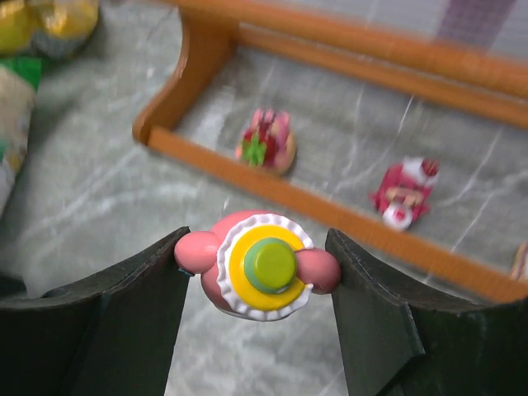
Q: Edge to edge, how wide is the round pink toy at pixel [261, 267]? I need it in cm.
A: Around 4 cm across.
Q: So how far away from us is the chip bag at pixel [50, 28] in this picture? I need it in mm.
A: About 365 mm from the camera.
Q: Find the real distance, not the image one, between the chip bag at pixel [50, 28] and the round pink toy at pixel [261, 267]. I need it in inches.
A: roughly 17 in
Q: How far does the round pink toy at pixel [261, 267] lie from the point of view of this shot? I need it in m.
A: Around 0.10 m.
